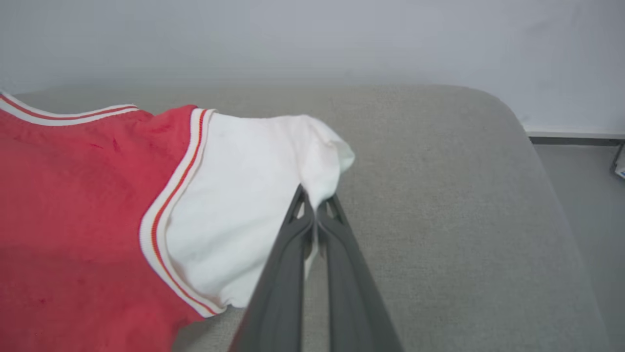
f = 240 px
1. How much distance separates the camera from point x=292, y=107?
Relative to the camera, point x=292, y=107 sits at a depth of 13.9 in.
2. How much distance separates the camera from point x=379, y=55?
Relative to the camera, point x=379, y=55 sits at a depth of 20.0 in.
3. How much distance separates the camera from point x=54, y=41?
Relative to the camera, point x=54, y=41 sits at a depth of 18.8 in.
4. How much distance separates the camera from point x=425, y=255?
Relative to the camera, point x=425, y=255 sits at a depth of 9.8 in.
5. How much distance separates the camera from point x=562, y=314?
Relative to the camera, point x=562, y=314 sits at a depth of 8.5 in.
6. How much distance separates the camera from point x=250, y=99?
Relative to the camera, point x=250, y=99 sits at a depth of 14.5 in.
